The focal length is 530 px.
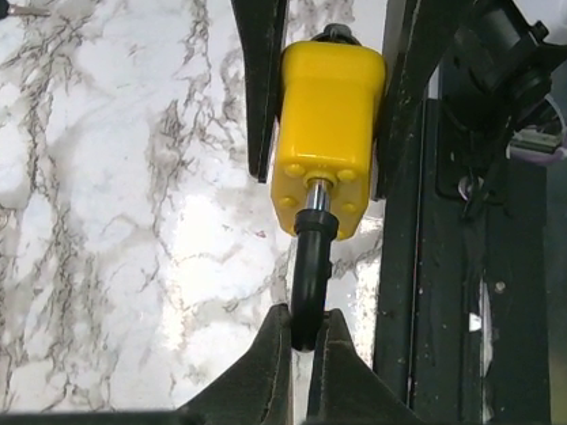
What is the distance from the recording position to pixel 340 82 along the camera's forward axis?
0.133m

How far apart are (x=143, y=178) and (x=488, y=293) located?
324mm

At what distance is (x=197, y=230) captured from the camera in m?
0.465

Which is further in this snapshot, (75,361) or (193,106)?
(193,106)

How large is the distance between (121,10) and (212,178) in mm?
201

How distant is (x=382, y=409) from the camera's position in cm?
7.7

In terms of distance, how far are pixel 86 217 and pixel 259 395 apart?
408 millimetres

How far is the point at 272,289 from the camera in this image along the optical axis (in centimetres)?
45.0

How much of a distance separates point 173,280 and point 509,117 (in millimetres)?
333

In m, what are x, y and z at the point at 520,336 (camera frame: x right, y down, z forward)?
(0.210, 0.110, 0.450)

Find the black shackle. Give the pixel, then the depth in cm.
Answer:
(306,276), 12.3 cm

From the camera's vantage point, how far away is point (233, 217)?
47.3 cm

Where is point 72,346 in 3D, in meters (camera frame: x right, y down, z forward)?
(-0.162, 0.104, 0.418)

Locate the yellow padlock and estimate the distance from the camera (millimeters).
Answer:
[328,125], 128 millimeters

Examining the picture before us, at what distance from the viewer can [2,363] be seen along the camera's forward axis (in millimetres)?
409

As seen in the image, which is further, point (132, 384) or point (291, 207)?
point (132, 384)

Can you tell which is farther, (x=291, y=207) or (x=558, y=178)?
(x=558, y=178)

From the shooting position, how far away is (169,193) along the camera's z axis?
0.476m

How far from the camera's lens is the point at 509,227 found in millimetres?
491
